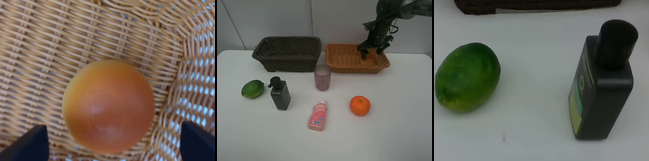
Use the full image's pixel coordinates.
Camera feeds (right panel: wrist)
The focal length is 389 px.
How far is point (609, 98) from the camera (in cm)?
35.5
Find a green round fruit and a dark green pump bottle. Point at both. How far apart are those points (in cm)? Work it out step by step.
Green round fruit: at (468, 76), depth ≈ 39.2 cm
Dark green pump bottle: at (604, 82), depth ≈ 34.3 cm
Offset in the image plane ≈ 12.4 cm
Depth offset = 39.2 - 34.3 = 4.9 cm
Straight-line distance = √(offset in the image plane² + depth offset²) = √(12.4² + 4.9²) = 13.3 cm
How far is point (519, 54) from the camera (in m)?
0.498
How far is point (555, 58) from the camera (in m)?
0.498
